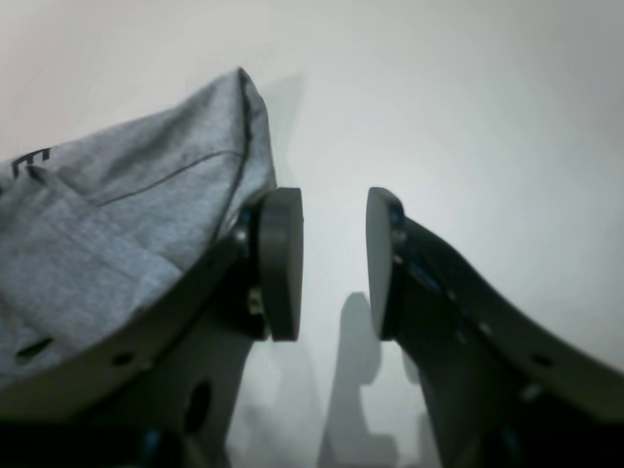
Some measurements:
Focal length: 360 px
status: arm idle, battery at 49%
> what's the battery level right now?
the battery is at 49%.
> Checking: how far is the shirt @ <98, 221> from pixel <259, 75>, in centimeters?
Approximately 14.1 centimetres.
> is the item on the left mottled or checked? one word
mottled
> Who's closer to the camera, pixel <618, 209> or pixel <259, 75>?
Pixel <618, 209>.
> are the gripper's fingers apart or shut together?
apart, it's open
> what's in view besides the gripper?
grey cloth, pale flat surface
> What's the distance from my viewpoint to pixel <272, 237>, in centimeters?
Approximately 9.1 centimetres.
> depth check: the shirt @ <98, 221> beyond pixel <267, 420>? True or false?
True.
